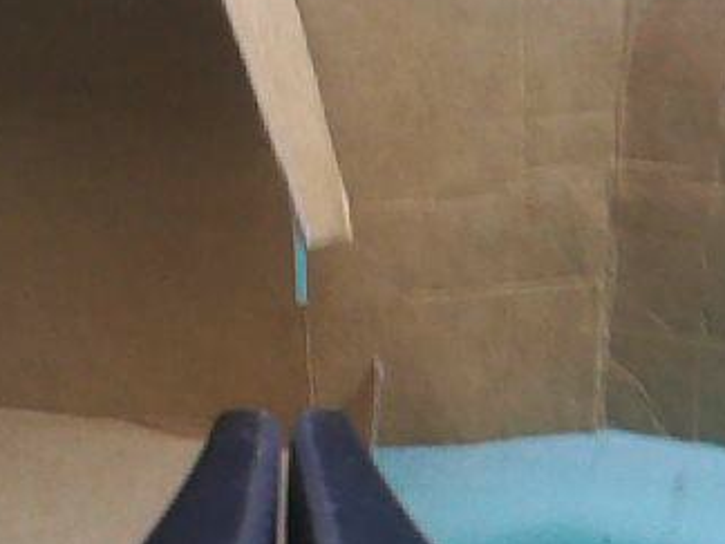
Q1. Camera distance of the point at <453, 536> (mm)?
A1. The distance between the lens and the point at <453, 536> is 420 millimeters.

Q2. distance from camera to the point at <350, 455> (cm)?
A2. The distance from the camera to the point at <350, 455> is 10.8 centimeters.

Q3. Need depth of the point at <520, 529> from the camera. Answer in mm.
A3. Relative to the camera, the point at <520, 529> sits at a depth of 422 millimeters.

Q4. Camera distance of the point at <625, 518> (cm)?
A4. The distance between the lens and the point at <625, 518> is 42.5 centimeters.

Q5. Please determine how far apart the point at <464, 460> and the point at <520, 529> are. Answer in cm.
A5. From the point at <464, 460> to the point at <520, 529> it is 3.4 centimeters.

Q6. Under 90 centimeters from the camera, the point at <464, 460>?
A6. yes

